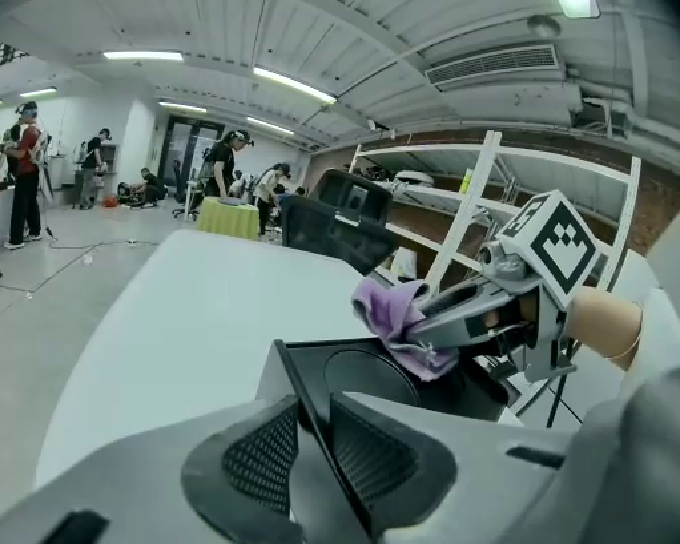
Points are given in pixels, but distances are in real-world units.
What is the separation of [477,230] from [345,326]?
2093mm

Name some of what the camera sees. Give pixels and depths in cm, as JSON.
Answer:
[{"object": "cloth", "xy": [398, 321], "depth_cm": 18.4}]

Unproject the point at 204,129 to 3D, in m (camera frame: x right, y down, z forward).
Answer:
(-3.507, -4.028, 4.211)

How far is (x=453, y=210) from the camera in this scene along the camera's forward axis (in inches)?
80.21

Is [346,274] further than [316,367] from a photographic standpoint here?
Yes

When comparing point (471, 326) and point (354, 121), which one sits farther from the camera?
point (354, 121)

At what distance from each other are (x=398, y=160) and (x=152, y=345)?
2858 mm

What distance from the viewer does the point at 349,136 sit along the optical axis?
444.1cm

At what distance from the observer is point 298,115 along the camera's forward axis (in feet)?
13.591

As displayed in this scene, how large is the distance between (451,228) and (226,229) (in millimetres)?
1980

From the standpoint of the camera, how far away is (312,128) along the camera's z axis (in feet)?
15.299

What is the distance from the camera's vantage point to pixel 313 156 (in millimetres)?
5439

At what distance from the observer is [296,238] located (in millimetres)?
885

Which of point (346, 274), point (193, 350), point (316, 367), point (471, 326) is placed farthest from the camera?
point (346, 274)

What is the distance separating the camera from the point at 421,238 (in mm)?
1749

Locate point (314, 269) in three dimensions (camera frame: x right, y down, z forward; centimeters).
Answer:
(-7.6, -0.9, 60.9)

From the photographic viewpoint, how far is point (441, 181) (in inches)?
89.84

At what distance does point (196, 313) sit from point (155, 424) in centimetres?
17.3
